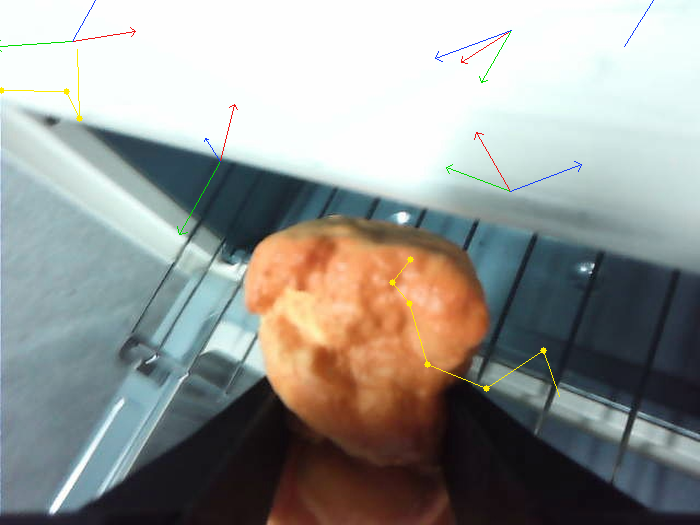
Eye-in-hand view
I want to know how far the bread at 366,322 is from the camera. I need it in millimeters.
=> About 89 mm
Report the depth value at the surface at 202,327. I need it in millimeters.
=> About 267 mm
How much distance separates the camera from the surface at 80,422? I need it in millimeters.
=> About 320 mm
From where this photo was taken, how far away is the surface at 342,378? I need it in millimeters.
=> About 89 mm
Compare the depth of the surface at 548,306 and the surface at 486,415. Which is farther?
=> The surface at 548,306
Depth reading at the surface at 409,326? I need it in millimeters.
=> About 90 mm
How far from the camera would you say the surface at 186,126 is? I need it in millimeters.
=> About 86 mm
